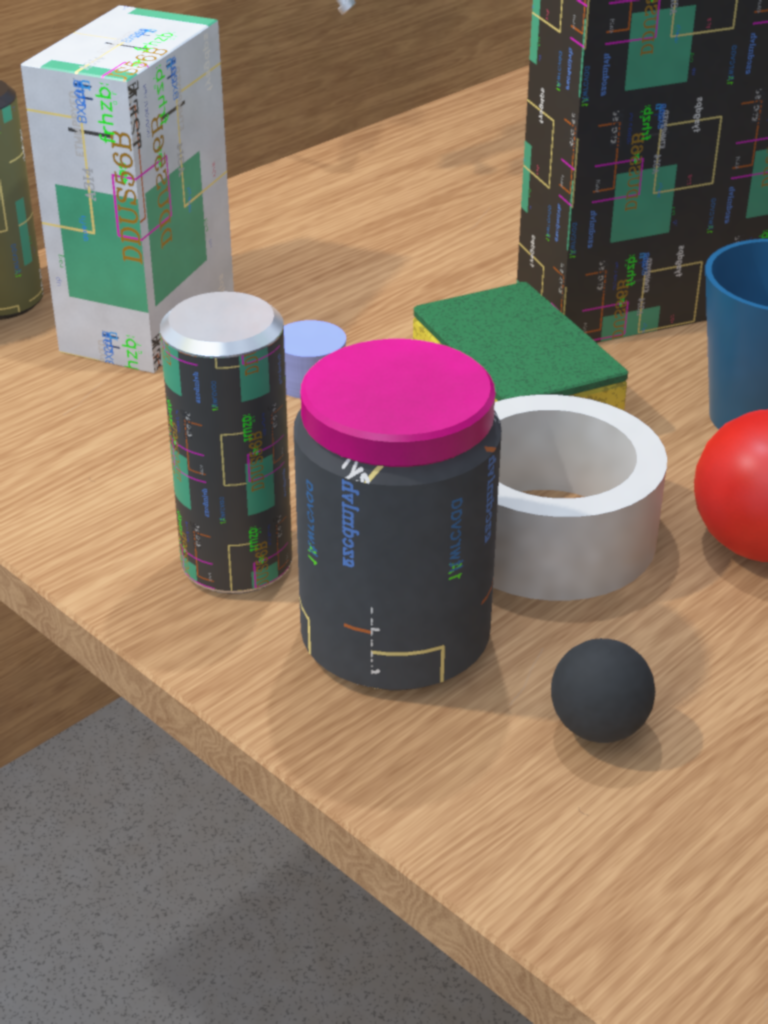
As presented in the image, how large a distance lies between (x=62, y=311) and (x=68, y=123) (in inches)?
4.58

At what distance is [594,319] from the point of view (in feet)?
3.01

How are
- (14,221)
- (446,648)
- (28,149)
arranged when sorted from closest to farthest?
1. (446,648)
2. (14,221)
3. (28,149)

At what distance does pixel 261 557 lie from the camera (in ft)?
2.37

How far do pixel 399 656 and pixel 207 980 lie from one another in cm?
82.3

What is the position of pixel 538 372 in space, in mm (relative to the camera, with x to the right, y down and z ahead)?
(81, -73, 824)

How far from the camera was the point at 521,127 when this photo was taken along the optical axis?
119.3 centimetres

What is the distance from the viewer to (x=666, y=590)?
29.11 inches

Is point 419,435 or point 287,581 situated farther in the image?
point 287,581

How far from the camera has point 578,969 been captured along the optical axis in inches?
22.19

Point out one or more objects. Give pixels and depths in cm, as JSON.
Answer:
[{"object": "can", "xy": [228, 439], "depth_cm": 68.1}]

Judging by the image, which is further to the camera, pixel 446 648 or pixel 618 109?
pixel 618 109

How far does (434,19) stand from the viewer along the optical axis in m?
1.59

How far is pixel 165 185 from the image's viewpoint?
0.86 m

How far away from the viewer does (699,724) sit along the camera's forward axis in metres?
0.67

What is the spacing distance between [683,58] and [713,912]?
0.47 meters

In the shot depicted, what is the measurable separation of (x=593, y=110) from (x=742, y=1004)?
0.48 m

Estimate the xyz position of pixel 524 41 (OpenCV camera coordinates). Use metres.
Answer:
(0.152, -0.508, 1.707)
